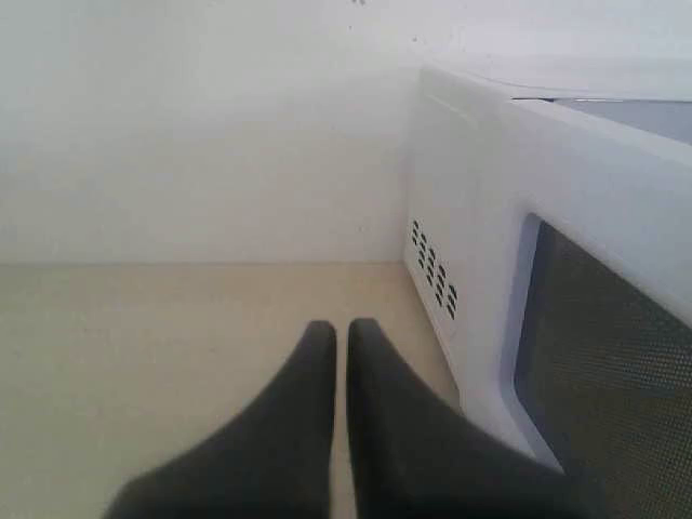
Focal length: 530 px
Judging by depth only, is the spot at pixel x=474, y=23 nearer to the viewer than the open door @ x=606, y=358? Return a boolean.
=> false
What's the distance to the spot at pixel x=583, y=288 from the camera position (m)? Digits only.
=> 0.292
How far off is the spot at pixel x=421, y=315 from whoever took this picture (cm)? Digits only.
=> 57.9
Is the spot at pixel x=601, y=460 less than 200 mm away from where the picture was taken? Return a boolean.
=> false
